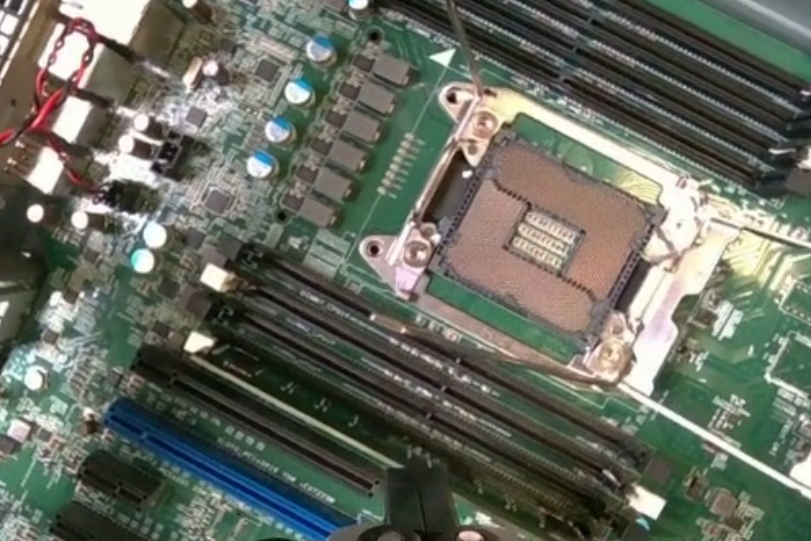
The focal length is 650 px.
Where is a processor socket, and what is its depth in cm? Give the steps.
Position in the image: (543, 231)
Endpoints: (429, 178), (676, 312)
Span in pixels = sqrt((676 - 429)^2 + (312 - 178)^2) = 281 px
Actual span ≈ 8.7 cm
Distance = focal length * actual span / span in pixels = 650 * 8.7 / 281 = 20.1 cm
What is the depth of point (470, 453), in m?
0.211
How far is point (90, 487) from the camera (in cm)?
21.0
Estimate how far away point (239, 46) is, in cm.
21.4
